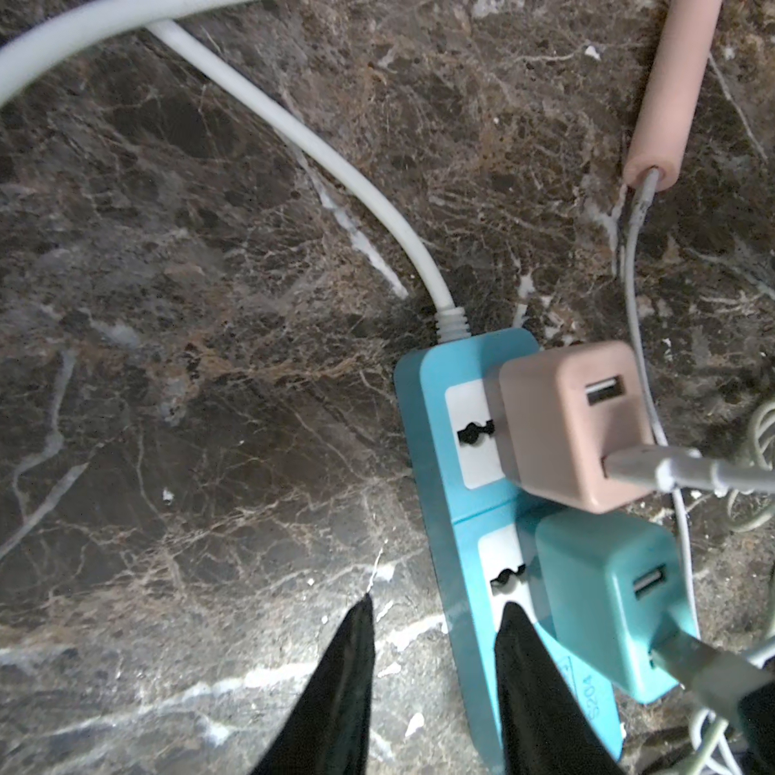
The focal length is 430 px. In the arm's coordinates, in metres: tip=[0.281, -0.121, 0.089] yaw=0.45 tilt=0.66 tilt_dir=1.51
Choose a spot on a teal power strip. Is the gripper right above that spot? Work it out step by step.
Teal power strip: pixel (475, 504)
Going straight down, the gripper lands at: (358, 536)
Gap right in the picture ≈ 0.032 m
Gap up in the picture ≈ 0.014 m
Picture right, in the arm's axes = (cos(yaw), sin(yaw)) = (cos(0.45), sin(0.45)) = (0.900, 0.435)
Picture up, in the arm's axes = (-sin(yaw), cos(yaw)) = (-0.435, 0.900)
Move = gap right * picture right + gap up * picture up = 0.032 * (0.900, 0.435) + 0.014 * (-0.435, 0.900) = (0.023, 0.027) m
Goal = tip + move = (0.281, -0.121) + (0.023, 0.027) = (0.304, -0.094) m
Length of the move = sqrt(0.023^2 + 0.027^2) = 0.035 m
Lined up (within 0.02 m)? 0.035 >= 0.02, so no
